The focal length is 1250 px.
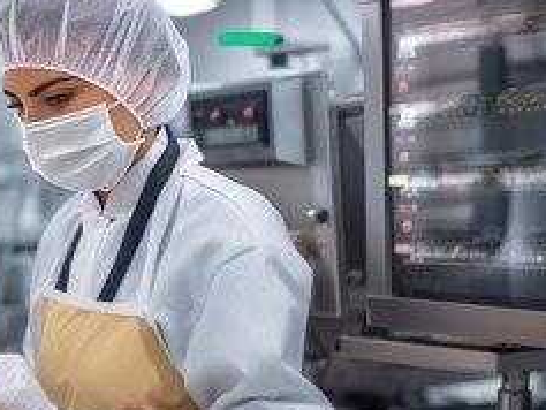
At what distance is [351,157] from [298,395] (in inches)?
32.8

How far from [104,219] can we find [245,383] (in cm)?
29

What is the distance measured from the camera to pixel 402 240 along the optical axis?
1933mm

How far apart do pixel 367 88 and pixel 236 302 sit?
79 centimetres

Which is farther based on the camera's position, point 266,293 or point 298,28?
point 298,28

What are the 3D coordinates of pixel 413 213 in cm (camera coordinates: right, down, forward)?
(21, 1, 194)

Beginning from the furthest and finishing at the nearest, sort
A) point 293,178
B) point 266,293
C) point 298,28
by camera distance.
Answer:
point 298,28, point 293,178, point 266,293

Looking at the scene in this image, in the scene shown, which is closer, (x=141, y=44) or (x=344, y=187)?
(x=141, y=44)

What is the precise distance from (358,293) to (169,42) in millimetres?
820

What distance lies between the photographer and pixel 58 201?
1.71 metres

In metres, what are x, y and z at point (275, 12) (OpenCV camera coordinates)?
(0.00, -0.35, 2.28)

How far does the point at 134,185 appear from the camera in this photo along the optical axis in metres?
1.32

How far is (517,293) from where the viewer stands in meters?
1.81

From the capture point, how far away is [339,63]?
217 centimetres

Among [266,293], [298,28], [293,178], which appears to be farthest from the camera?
[298,28]

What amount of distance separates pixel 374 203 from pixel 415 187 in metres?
0.07

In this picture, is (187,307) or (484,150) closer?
(187,307)

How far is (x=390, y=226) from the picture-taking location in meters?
1.92

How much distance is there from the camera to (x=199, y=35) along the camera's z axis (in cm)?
143

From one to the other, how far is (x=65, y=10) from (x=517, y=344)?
2.97 feet

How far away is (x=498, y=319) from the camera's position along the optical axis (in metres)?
1.77

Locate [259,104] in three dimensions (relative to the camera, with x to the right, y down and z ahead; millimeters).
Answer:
(-21, -150, 1880)

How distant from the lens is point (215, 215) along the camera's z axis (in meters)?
1.26
